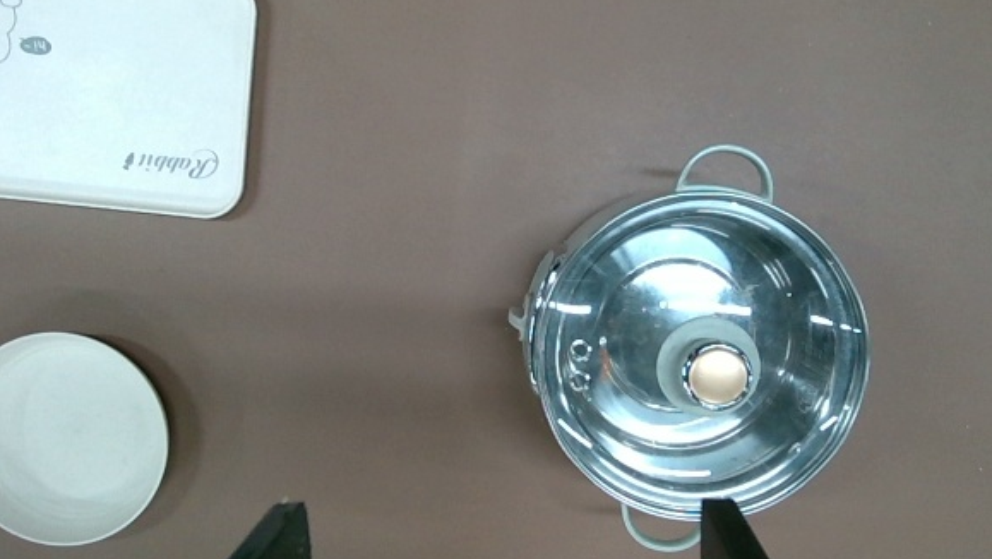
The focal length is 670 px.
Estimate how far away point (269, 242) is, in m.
0.610
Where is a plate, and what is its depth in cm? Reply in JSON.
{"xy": [69, 439], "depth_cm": 61.8}
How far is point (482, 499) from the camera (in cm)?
62.2
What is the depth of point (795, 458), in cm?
49.0
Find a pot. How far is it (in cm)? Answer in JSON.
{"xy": [701, 372], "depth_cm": 42.1}
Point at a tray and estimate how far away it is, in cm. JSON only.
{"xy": [117, 107], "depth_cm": 59.9}
